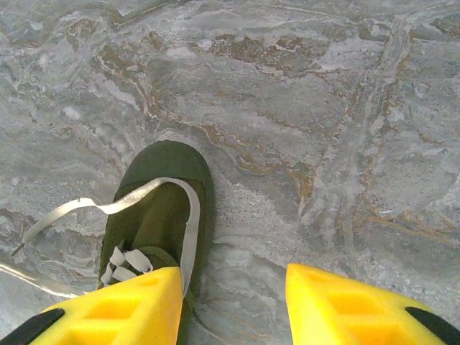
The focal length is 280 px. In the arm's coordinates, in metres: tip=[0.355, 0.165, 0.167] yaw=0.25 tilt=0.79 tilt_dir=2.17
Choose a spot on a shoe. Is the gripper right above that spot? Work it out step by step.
Shoe: pixel (160, 222)
Spot straight below the gripper: (294, 264)
Offset right in the image: about -0.093 m
Offset up in the image: about 0.034 m
Image right, in the arm's axes = (cos(yaw), sin(yaw)) = (cos(0.25), sin(0.25)) = (0.969, 0.247)
Image up, in the arm's axes = (-sin(yaw), cos(yaw)) = (-0.247, 0.969)
Move = offset right * image right + offset up * image up = -0.093 * (0.969, 0.247) + 0.034 * (-0.247, 0.969) = (-0.099, 0.010) m
Target = tip + move = (0.355, 0.165) + (-0.099, 0.010) = (0.256, 0.175) m
Length of the move = sqrt((-0.099)^2 + 0.010^2) = 0.100 m
Lined up (within 0.02 m)? 0.100 >= 0.02, so no
